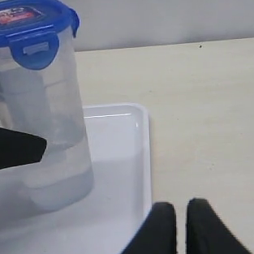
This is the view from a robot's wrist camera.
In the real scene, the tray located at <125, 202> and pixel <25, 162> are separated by 11cm, point to point.
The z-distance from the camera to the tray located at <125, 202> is 39cm.
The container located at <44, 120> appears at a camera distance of 33cm.
